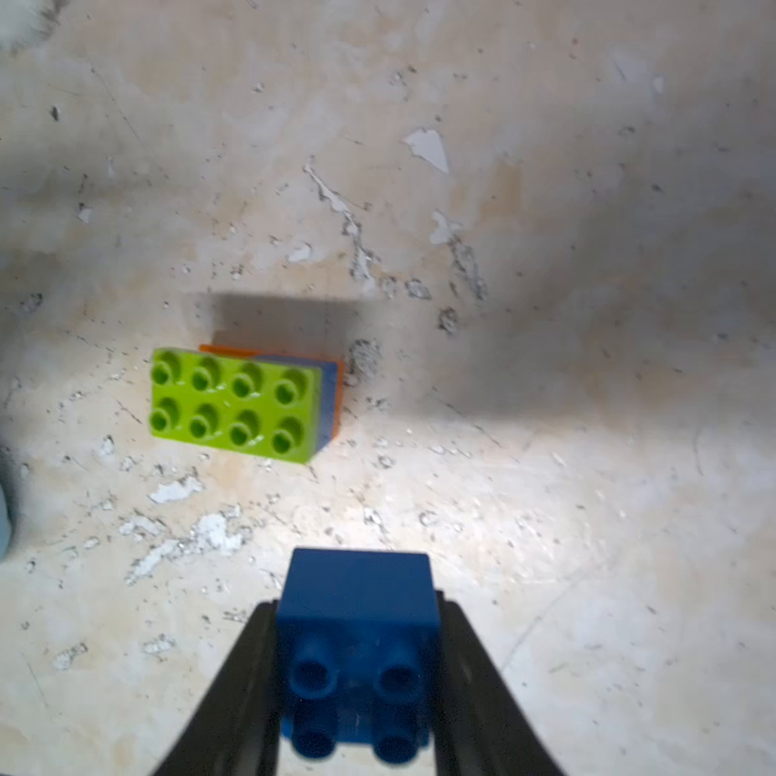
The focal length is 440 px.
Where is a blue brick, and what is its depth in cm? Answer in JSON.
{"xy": [357, 607], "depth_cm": 8.2}
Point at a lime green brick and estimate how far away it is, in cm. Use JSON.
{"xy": [241, 405], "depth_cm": 15.3}
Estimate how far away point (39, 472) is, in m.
0.230
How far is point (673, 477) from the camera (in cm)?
15.7
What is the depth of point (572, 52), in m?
0.150
